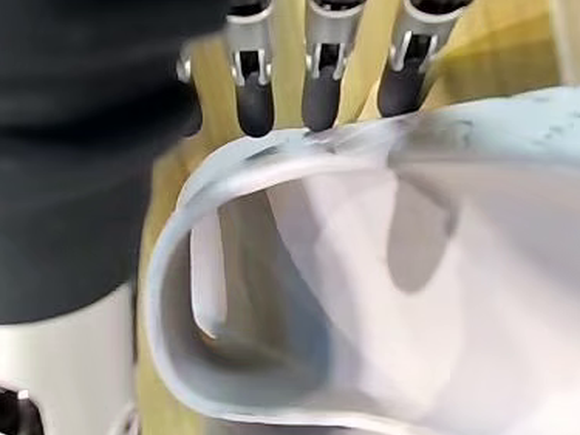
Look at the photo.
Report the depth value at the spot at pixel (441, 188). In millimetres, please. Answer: Approx. 134 mm
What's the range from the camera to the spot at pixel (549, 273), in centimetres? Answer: Approx. 14 cm
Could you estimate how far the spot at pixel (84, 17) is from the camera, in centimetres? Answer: Approx. 4 cm
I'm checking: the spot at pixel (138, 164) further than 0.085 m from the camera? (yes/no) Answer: No
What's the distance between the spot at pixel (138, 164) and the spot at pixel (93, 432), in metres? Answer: Approx. 0.04 m
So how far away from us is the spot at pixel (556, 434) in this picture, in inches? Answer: Approx. 6 in
